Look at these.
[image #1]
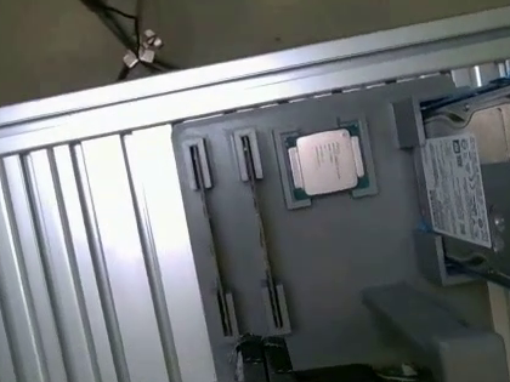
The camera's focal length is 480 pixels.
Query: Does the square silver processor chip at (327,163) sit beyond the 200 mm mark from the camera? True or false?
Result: True.
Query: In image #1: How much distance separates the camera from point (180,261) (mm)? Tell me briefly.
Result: Somewhere near 353 mm.
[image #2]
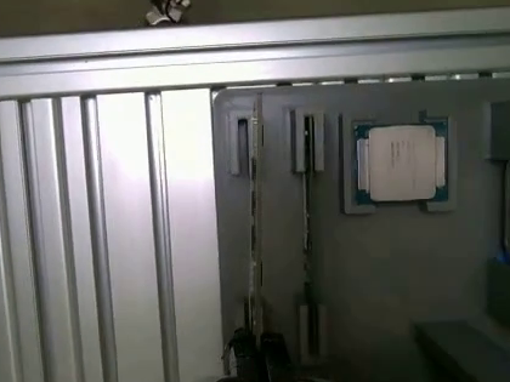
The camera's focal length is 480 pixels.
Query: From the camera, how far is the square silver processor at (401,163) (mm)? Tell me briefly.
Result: Somewhere near 272 mm.
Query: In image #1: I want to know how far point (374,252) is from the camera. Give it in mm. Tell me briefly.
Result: Estimated at 353 mm.
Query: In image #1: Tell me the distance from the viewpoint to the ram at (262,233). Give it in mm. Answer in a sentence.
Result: The ram at (262,233) sits about 340 mm away.
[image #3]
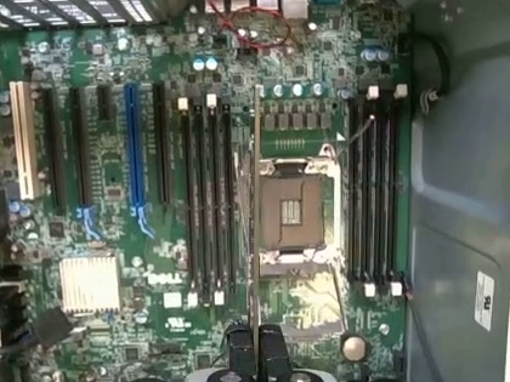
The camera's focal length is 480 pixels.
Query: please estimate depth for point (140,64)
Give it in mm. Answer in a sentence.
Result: Its depth is about 349 mm.
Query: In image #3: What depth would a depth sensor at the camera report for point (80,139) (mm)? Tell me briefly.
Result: Roughly 348 mm.
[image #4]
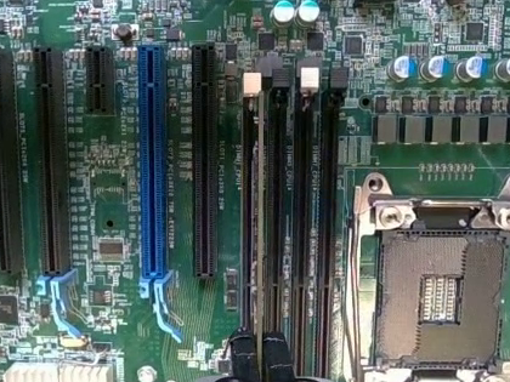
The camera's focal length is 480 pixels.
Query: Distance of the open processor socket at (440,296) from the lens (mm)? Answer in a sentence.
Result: I'd estimate 199 mm.
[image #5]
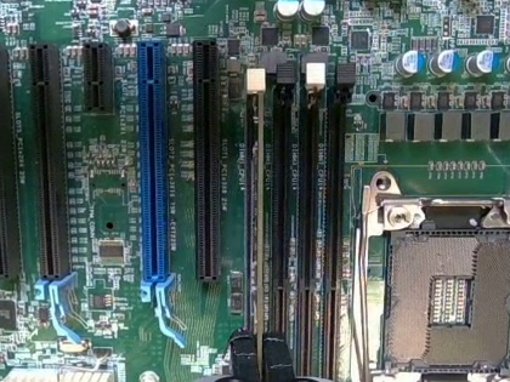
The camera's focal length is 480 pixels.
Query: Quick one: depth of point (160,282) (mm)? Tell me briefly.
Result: Roughly 179 mm.
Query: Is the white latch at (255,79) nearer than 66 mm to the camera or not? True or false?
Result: False.
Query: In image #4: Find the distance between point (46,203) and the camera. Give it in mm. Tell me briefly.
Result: Approximately 186 mm.
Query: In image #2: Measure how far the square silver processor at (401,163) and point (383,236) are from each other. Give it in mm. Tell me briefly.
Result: Roughly 45 mm in a straight line.
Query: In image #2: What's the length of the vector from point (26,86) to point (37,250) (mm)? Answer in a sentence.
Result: It's about 101 mm.
